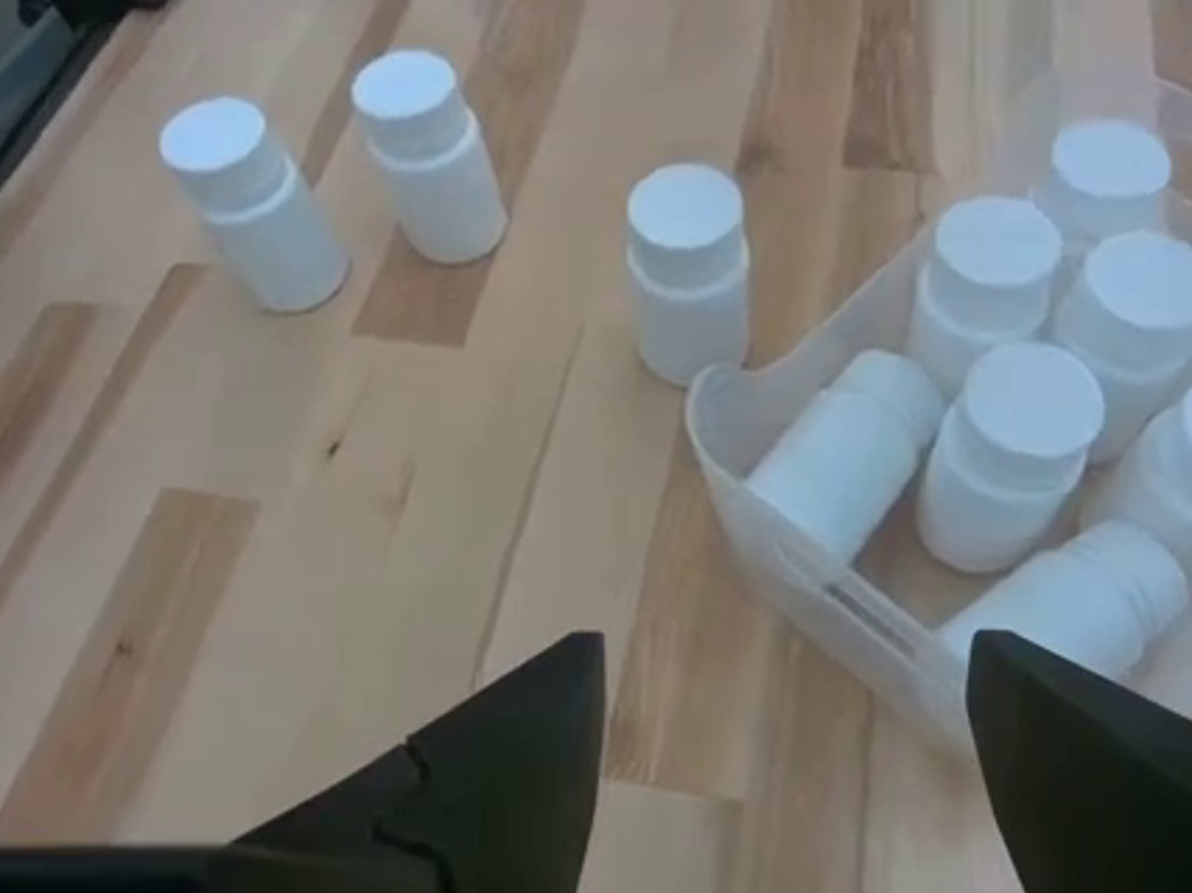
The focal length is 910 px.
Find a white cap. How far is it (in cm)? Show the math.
Position in the image: (684, 208)
Edge pixels: (685, 163), (685, 284)
Span in pixels = 284 - 163 = 121 px
Actual span ≈ 3.9 cm
Depth = focal length * actual span / span in pixels = 910 * 3.9 / 121 = 29.3 cm
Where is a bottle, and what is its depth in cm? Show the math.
Position in the image: (230, 163)
Edge pixels: (212, 230), (300, 177)
Span in pixels = sqrt((300 - 212)^2 + (230 - 177)^2) = 103 px
Actual span ≈ 3.6 cm
Depth = focal length * actual span / span in pixels = 910 * 3.6 / 103 = 31.8 cm
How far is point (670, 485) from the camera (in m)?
0.31
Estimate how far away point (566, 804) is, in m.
0.09
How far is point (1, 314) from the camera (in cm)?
36.1
